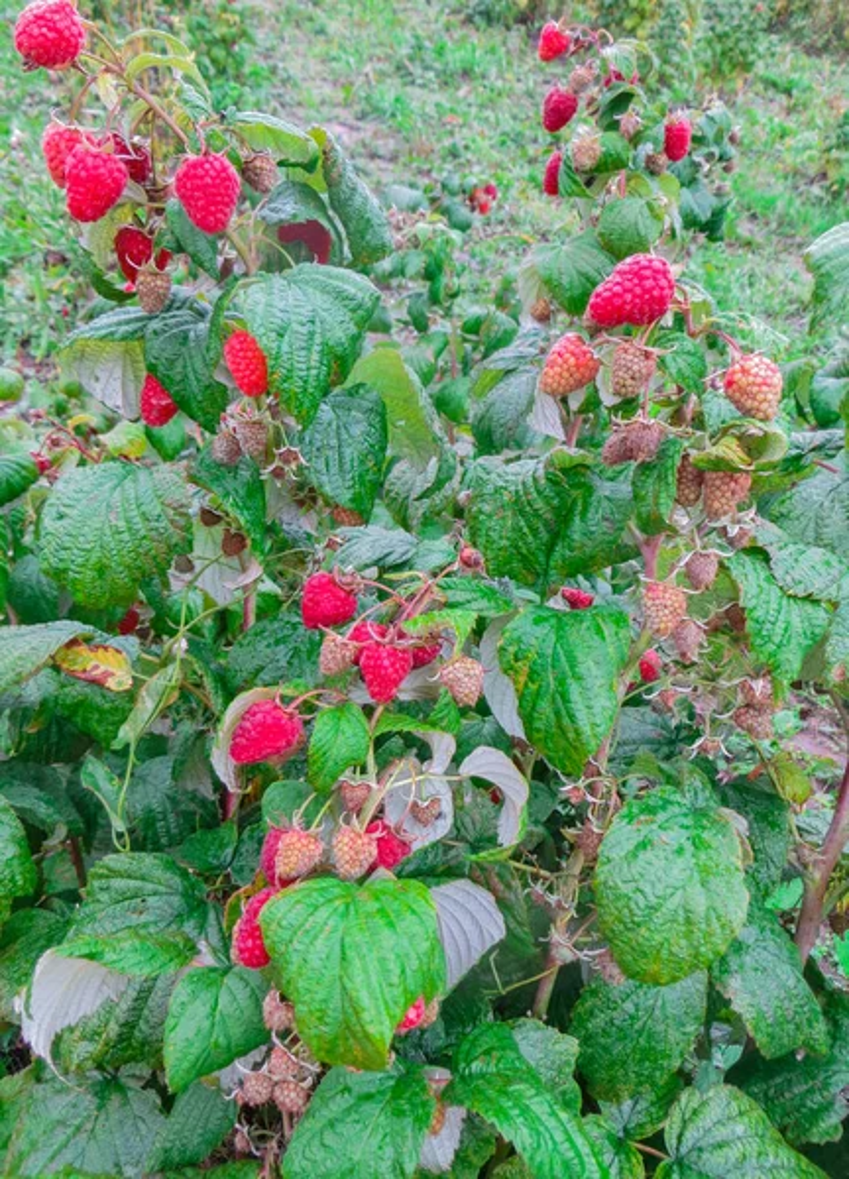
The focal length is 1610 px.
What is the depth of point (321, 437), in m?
0.59
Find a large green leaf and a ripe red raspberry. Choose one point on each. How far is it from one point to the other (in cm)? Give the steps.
Large green leaf: pixel (354, 961), depth ≈ 47.3 cm
Ripe red raspberry: pixel (633, 293), depth ≈ 49.8 cm
Offset across the image ≈ 21.8 cm
Depth offset = 49.8 - 47.3 = 2.5 cm
Distance = √(offset across the image² + depth offset²) = √(21.8² + 2.5²) = 21.9 cm
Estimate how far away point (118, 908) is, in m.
0.58
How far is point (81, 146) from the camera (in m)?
0.53
